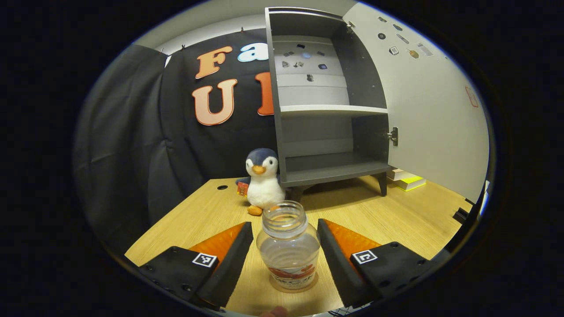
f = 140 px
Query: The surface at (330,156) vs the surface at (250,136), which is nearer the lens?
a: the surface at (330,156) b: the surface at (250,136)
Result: a
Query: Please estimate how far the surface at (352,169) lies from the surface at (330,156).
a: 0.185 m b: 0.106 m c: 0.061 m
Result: a
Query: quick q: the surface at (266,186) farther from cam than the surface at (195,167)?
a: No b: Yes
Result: a
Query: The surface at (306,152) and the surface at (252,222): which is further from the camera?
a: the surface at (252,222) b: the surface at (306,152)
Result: b
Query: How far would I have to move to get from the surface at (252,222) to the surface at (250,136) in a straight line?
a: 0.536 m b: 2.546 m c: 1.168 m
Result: a
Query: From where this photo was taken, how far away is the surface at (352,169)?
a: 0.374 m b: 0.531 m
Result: a
